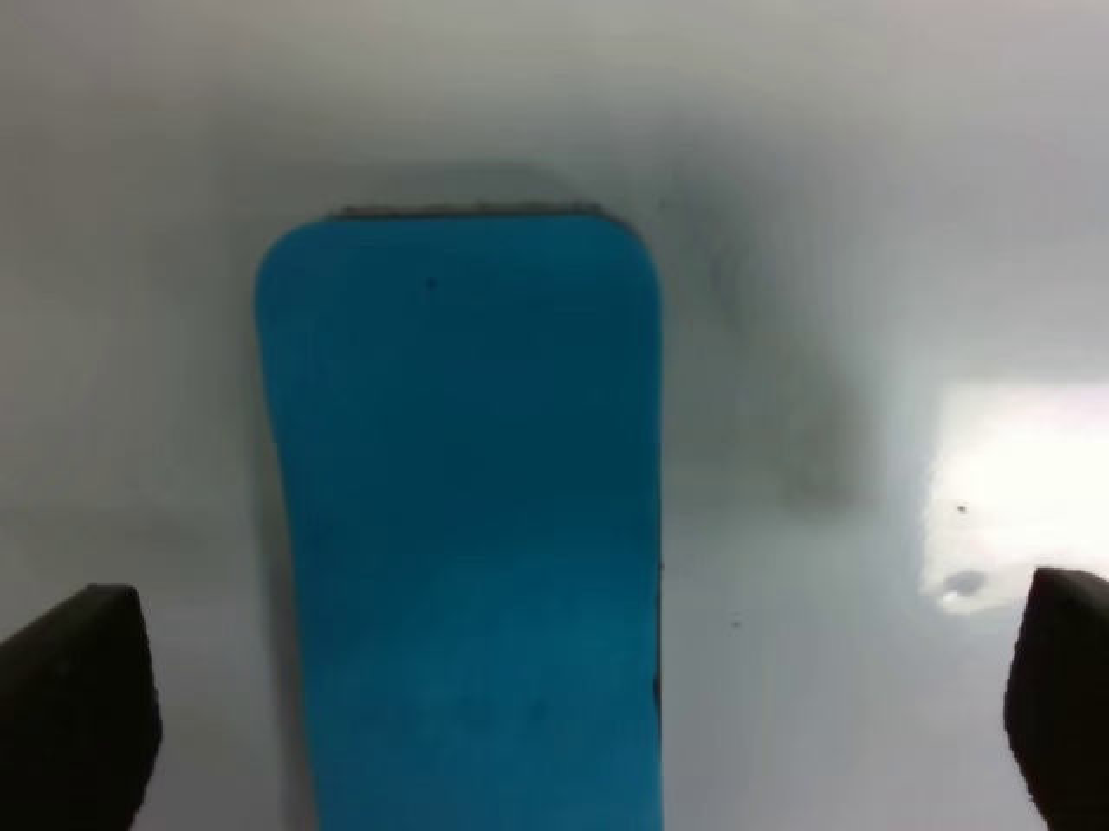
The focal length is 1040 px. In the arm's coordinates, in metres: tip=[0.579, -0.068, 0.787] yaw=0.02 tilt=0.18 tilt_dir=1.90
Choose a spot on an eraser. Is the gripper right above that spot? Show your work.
Eraser: at (470, 521)
Going straight down, the gripper lands at: (593, 609)
Gap right in the picture ≈ -0.017 m
Gap up in the picture ≈ 0.012 m
Picture right, in the arm's axes = (cos(yaw), sin(yaw)) = (cos(0.02), sin(0.02)) = (1.000, 0.020)
Picture up, in the arm's axes = (-sin(yaw), cos(yaw)) = (-0.020, 1.000)
Move = gap right × picture right + gap up × picture up = -0.017 × (1.000, 0.020) + 0.012 × (-0.020, 1.000) = (-0.017, 0.012) m
Goal = tip + move = (0.579, -0.068) + (-0.017, 0.012) = (0.562, -0.056) m
Length of the move = √((-0.017)² + 0.012²) = 0.021 m
Lined up (within 0.02 m)? 0.021 ≥ 0.02, so no
